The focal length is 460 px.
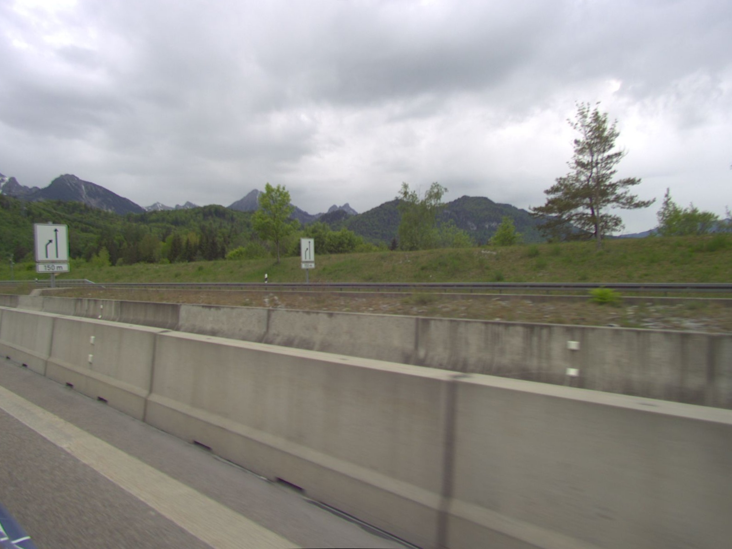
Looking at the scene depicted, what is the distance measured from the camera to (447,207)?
37.6m

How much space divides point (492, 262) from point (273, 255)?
28.3m

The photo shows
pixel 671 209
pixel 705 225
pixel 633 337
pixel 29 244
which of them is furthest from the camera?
pixel 671 209

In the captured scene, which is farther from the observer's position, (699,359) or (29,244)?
(29,244)

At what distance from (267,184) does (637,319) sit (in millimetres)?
37881

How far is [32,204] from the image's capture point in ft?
62.9

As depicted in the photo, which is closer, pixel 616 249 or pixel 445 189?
pixel 616 249

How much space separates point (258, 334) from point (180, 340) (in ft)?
9.18

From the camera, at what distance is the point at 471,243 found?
36.7 meters

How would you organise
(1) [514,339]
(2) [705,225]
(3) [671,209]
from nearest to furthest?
(1) [514,339]
(2) [705,225]
(3) [671,209]

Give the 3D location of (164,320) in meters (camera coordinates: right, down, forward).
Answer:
(-5.28, 1.18, 11.70)

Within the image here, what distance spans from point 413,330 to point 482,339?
3.67ft

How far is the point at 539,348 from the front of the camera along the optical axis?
19.2 ft

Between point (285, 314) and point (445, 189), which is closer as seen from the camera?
point (285, 314)

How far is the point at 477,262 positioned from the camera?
93.0 ft

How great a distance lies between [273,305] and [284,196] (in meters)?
31.7

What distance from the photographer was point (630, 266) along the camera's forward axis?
22.5 meters

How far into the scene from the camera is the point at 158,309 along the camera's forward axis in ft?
39.2

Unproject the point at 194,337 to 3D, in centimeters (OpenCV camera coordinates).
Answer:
(-399, 143, 1045)

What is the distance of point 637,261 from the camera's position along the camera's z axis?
74.9 ft

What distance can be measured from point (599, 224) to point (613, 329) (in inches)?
1069

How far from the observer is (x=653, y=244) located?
24172 mm

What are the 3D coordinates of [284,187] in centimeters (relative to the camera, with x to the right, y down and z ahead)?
(-727, -749, 4013)
